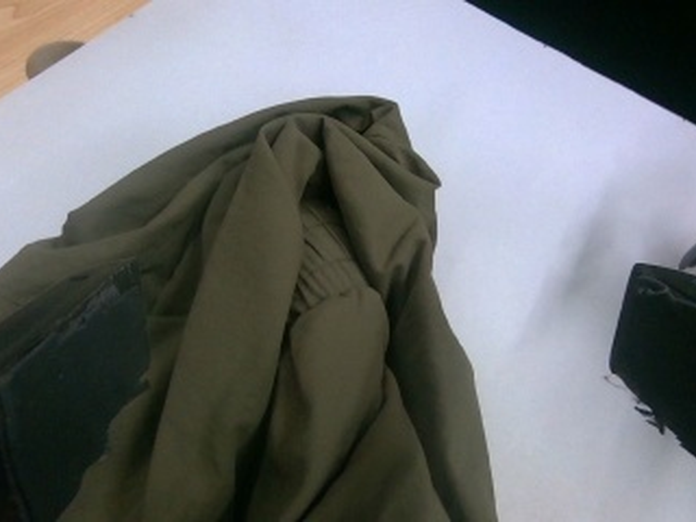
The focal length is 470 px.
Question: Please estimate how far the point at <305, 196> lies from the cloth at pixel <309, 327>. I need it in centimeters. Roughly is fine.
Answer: 6

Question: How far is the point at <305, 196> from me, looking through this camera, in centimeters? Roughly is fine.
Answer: 18

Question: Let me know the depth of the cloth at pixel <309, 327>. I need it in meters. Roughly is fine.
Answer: 0.15

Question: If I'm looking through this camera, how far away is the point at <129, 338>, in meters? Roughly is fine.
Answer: 0.08

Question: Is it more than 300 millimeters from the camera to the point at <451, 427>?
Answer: No.

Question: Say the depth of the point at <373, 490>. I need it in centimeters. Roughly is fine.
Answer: 13

